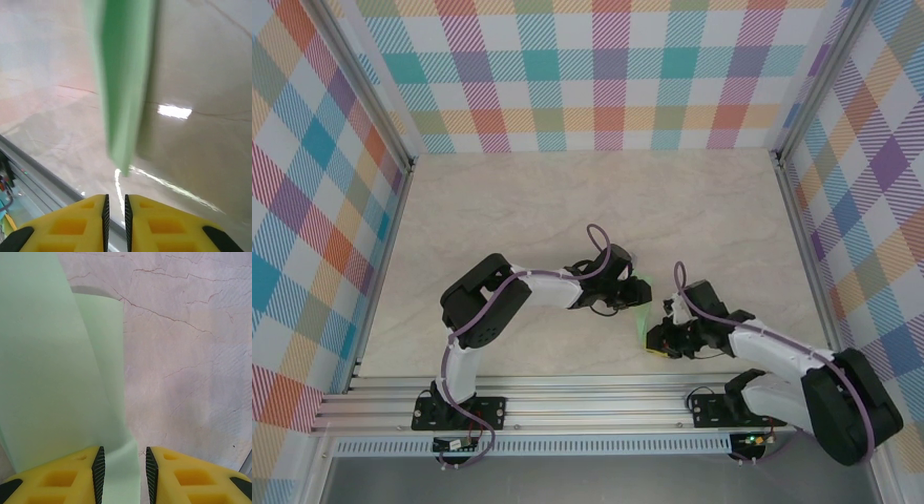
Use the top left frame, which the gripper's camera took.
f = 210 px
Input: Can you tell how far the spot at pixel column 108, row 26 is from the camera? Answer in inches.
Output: 3 in
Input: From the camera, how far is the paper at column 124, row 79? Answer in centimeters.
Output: 9 cm
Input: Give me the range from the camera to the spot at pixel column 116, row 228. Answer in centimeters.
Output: 15 cm
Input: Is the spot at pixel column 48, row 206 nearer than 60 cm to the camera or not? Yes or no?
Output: Yes
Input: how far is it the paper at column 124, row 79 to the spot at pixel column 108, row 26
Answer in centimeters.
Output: 2 cm
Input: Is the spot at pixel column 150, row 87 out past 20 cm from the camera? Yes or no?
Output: No
